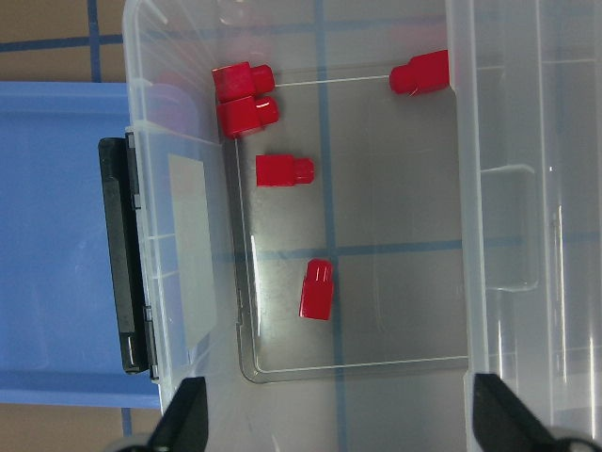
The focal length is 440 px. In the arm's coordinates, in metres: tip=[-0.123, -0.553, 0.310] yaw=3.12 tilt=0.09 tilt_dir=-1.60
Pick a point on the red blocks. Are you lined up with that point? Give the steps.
Red blocks: pixel (316, 288)
Where the gripper would land: (318, 278)
Offset right in the image: about -0.002 m
Offset up in the image: about -0.010 m
Image right, in the arm's axes = (cos(yaw), sin(yaw)) = (cos(3.12), sin(3.12)) = (-1.000, 0.022)
Image up, in the arm's axes = (-sin(yaw), cos(yaw)) = (-0.022, -1.000)
Move = offset right * image right + offset up * image up = -0.002 * (-1.000, 0.022) + (-0.010) * (-0.022, -1.000) = (0.002, 0.010) m
New position = tip + move = (-0.123, -0.553) + (0.002, 0.010) = (-0.121, -0.543) m
Distance to move = sqrt(0.002^2 + 0.010^2) = 0.010 m
Lined up (within 0.02 m)? 0.010 < 0.02, so yes
